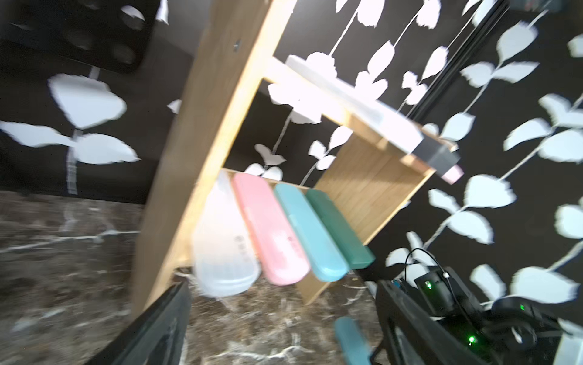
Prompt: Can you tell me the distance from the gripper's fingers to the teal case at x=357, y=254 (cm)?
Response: 34.0 cm

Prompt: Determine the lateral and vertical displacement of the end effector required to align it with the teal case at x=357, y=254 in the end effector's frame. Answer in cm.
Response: 13.7 cm right, then 21.3 cm down

